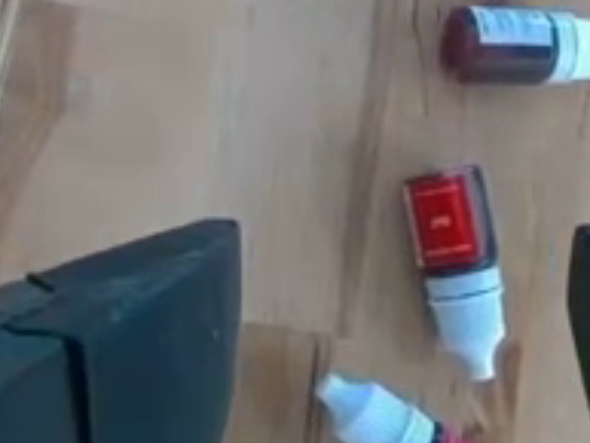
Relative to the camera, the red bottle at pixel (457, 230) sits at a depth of 22.6 cm.
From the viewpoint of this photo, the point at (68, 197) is 22.2 cm away.
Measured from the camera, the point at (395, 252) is 24.1 cm away.
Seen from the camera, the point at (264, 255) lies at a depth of 23.3 cm.
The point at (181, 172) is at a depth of 22.9 cm.
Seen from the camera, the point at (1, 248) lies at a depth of 21.8 cm.
